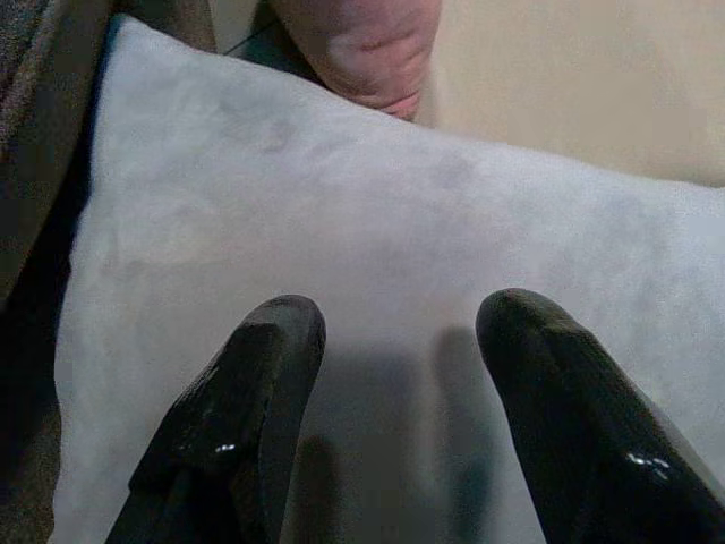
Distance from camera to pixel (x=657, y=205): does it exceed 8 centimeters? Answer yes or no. yes
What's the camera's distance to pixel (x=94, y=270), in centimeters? Somewhere near 15.5 centimeters.
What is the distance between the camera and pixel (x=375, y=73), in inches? 12.6 inches or so.
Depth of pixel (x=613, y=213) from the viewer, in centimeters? 15.9 centimeters.
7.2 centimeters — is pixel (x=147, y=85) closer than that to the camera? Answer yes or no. no
